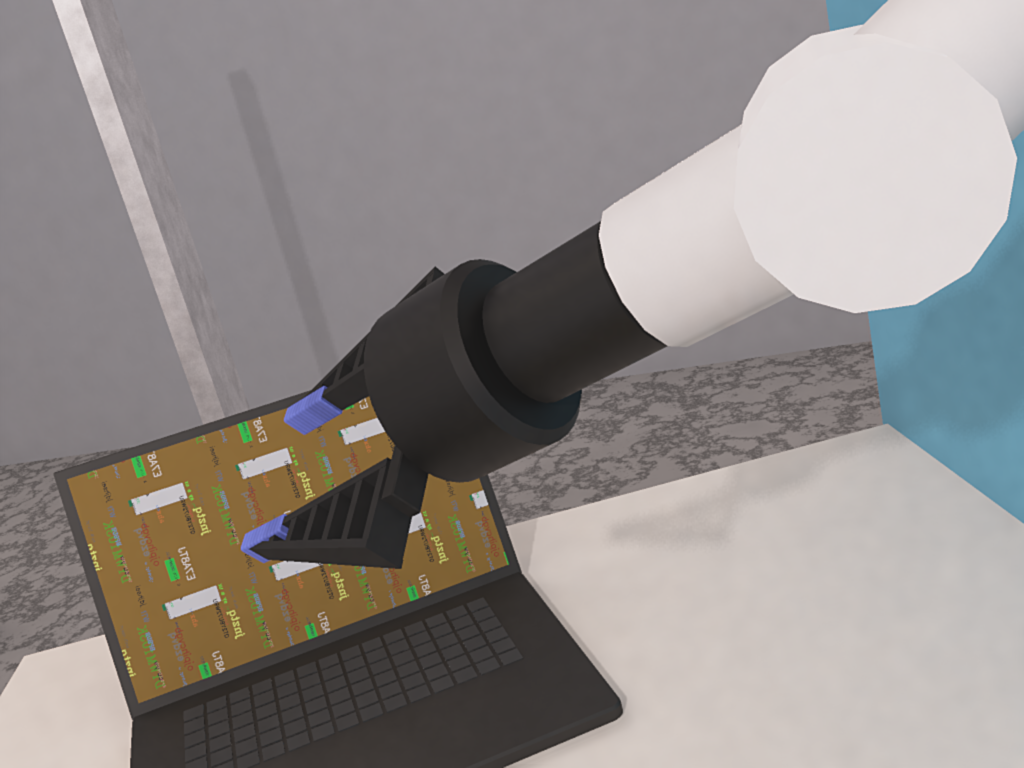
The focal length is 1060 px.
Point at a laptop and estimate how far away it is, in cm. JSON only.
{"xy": [316, 630], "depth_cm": 91.6}
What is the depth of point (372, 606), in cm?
92.8
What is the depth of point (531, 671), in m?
0.807
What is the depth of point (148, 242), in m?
2.089
